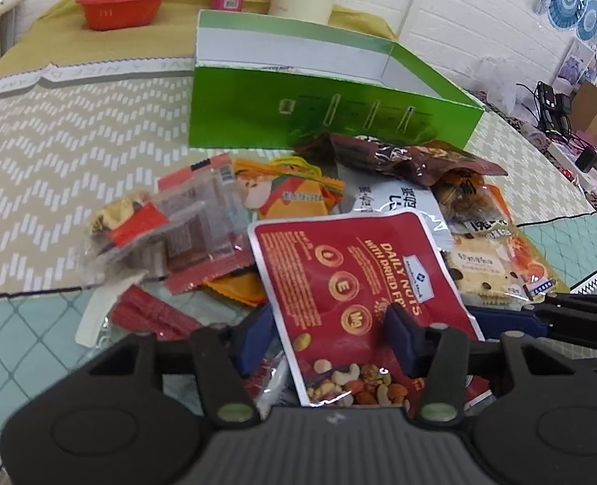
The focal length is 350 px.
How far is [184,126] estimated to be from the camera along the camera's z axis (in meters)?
0.28

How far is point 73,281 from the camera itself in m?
0.16

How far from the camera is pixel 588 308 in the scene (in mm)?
153

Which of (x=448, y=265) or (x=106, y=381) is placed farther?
(x=448, y=265)

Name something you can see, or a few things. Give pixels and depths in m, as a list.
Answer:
- red nut pouch (352, 286): 0.166 m
- green box (328, 113): 0.267 m
- worktop (49, 151): 0.222 m

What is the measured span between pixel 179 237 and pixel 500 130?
1.763 feet

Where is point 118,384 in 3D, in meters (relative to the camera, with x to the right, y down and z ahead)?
(-0.042, 0.032, 0.067)

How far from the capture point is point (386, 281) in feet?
0.56

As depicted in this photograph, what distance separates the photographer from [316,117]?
0.877ft

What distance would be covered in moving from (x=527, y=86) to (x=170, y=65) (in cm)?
111.9

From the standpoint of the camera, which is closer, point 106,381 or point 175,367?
point 106,381

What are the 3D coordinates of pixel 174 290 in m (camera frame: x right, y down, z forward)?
(-0.065, 0.025, 0.172)

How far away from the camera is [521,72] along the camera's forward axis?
98.8cm

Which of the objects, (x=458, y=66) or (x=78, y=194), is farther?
(x=458, y=66)

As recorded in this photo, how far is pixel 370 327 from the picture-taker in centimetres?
15.7

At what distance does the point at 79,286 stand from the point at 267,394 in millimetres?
115

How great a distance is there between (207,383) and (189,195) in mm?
146

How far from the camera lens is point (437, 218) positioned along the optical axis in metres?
0.22
